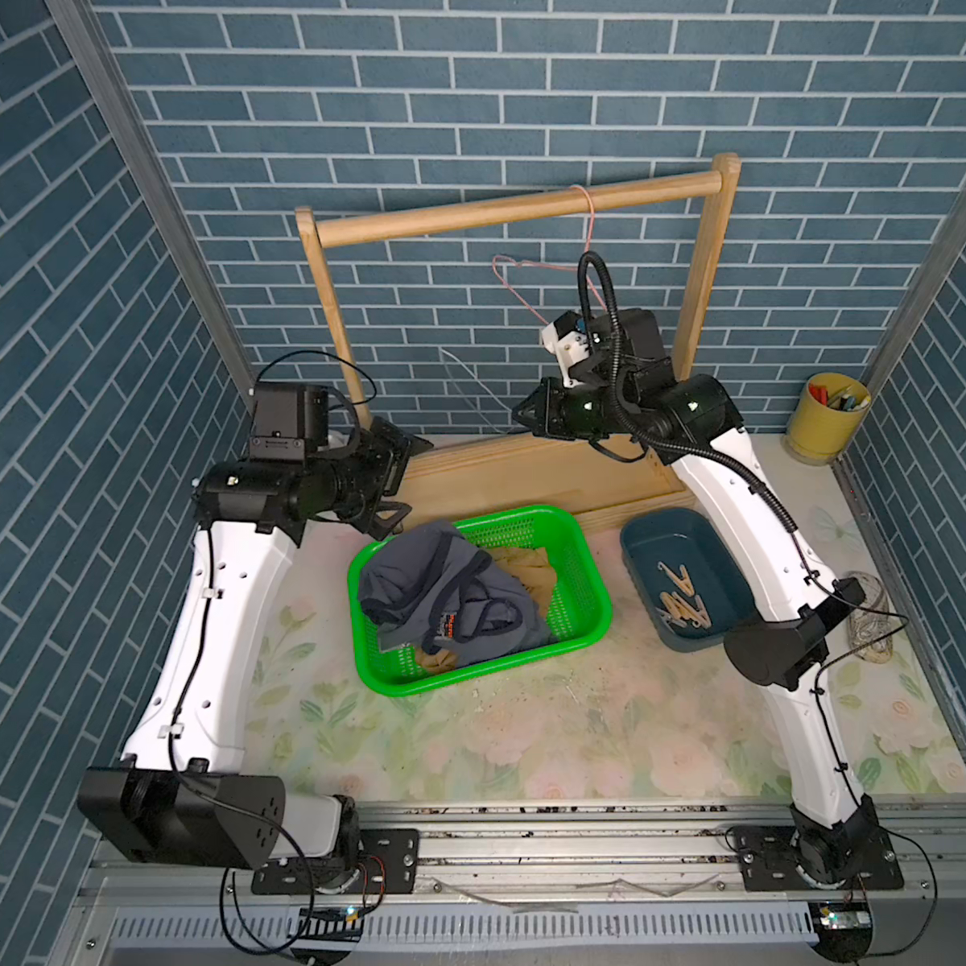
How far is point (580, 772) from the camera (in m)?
0.825
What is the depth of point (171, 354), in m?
0.931
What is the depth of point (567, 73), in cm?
76.6
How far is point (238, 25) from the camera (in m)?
0.730
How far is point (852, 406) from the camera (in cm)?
111.8
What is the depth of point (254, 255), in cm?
95.9
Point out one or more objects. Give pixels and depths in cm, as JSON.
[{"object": "yellow pen cup", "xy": [829, 410], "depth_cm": 111.3}, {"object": "pink clothespin in bin", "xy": [703, 617], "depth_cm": 95.8}]
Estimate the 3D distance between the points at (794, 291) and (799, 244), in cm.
8.2
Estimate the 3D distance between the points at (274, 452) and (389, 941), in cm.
59.8
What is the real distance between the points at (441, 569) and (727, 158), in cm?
66.3
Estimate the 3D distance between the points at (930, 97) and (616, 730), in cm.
96.9
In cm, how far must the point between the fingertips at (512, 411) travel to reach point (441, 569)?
26.3
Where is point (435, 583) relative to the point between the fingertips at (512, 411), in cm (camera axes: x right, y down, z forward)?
-11.2, 23.1, 8.3
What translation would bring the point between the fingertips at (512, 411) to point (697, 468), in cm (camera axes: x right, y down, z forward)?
17.8, 8.1, -21.5
